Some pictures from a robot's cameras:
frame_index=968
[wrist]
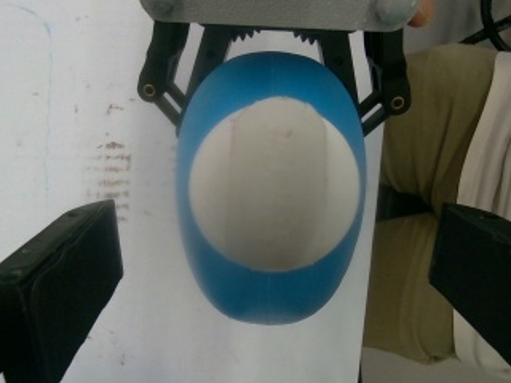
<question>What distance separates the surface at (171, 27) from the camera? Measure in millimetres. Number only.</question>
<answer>116</answer>
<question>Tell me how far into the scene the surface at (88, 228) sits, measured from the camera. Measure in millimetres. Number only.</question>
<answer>79</answer>
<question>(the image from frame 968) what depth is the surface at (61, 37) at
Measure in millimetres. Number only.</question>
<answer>299</answer>
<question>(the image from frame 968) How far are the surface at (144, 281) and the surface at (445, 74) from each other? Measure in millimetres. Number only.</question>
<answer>385</answer>
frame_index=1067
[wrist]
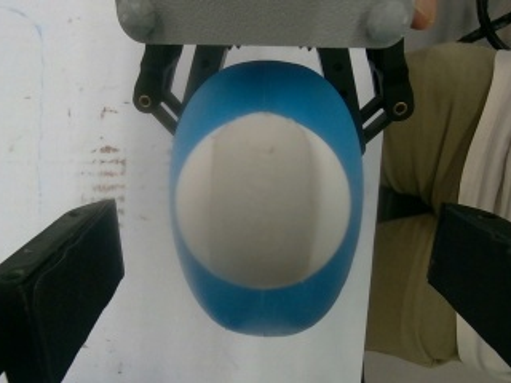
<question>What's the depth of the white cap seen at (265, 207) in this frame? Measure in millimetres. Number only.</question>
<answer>87</answer>
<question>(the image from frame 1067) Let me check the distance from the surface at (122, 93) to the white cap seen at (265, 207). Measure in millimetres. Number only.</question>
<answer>259</answer>
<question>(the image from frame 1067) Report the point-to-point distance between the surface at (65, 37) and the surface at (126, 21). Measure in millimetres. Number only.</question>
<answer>237</answer>
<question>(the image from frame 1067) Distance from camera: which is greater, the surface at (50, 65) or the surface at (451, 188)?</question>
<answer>surface at (451, 188)</answer>
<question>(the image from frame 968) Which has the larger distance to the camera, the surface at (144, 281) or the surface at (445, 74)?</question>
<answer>surface at (445, 74)</answer>
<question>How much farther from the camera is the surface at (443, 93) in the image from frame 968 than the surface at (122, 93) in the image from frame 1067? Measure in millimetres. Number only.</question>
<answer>93</answer>
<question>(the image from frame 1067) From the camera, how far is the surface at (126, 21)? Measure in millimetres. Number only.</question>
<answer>108</answer>
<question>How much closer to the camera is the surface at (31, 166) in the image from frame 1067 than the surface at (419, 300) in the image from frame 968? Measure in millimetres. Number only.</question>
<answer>115</answer>
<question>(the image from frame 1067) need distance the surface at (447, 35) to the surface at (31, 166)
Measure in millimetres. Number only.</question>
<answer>1143</answer>
